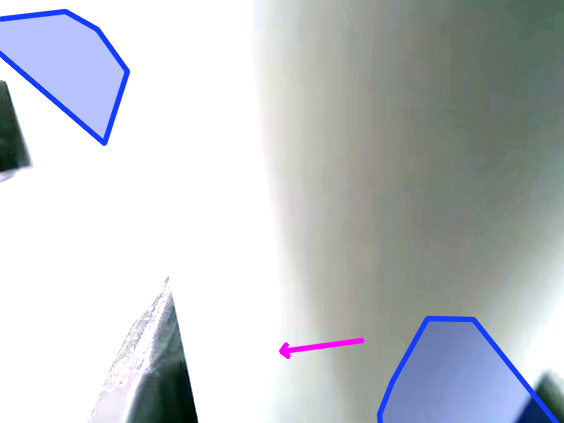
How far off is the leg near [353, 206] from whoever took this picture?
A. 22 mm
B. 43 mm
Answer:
B
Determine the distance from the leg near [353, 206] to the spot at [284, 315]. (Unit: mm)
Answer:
17 mm
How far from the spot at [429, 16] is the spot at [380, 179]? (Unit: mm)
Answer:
16 mm
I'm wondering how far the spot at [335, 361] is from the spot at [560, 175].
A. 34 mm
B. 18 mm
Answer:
A
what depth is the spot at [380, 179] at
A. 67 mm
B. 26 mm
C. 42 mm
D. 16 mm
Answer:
C
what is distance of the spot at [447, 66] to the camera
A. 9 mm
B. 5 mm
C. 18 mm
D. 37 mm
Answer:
D
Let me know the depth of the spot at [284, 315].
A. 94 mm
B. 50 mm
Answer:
B
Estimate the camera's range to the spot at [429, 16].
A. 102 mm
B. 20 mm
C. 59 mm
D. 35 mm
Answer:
D
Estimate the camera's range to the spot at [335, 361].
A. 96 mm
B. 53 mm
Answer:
B
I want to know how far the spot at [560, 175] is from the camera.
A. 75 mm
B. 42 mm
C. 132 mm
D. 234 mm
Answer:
B
